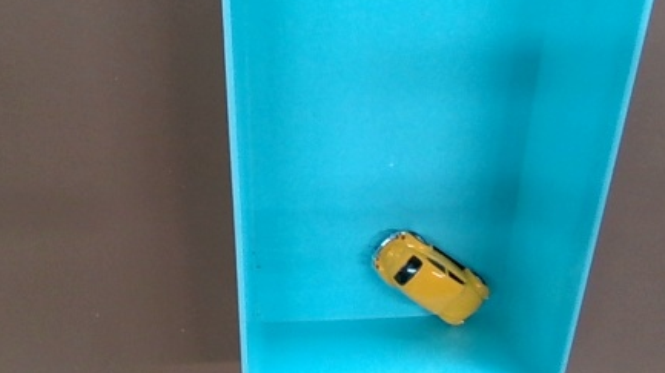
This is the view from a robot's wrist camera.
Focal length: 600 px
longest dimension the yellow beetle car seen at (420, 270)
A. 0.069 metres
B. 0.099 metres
B
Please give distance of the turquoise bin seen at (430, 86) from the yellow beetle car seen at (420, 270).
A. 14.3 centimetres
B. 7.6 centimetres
A
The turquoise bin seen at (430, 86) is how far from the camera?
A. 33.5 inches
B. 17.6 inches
B
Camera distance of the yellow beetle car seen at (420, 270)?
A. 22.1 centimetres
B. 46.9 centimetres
B
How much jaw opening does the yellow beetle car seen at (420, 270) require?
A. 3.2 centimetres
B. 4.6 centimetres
B
